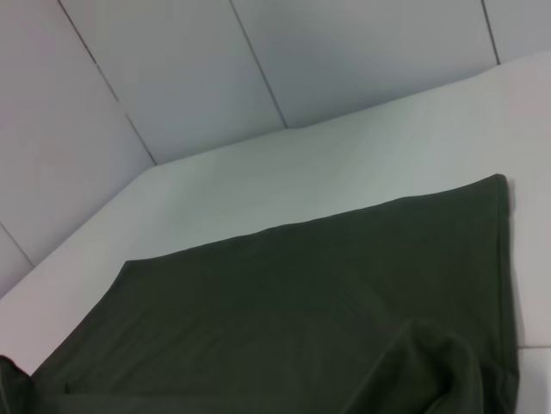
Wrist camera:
Question: The point at (x=405, y=290) and the point at (x=79, y=13): which of them is farther from the lens?
Answer: The point at (x=79, y=13)

Question: Would you say the point at (x=54, y=212) or the point at (x=343, y=395) is farther from the camera?
Answer: The point at (x=54, y=212)

Question: Distance between the point at (x=405, y=290) and the point at (x=504, y=178) please
[centimeters] No need to be exact.
Answer: Approximately 18 centimeters

Question: What's the camera's distance to the point at (x=65, y=172) (centimeters)? No need to be exact.
Answer: Approximately 106 centimeters

Question: How much distance separates the camera from the point at (x=504, y=178) (centimeters)? No need to be exact.
Answer: Approximately 54 centimeters

